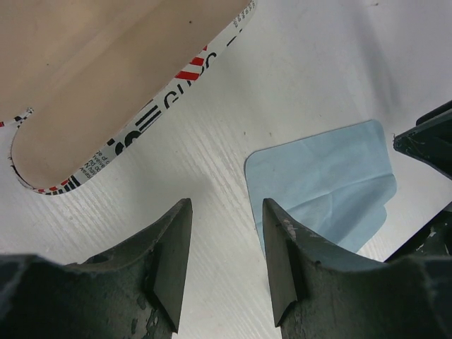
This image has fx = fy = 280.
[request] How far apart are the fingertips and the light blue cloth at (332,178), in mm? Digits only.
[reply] 117
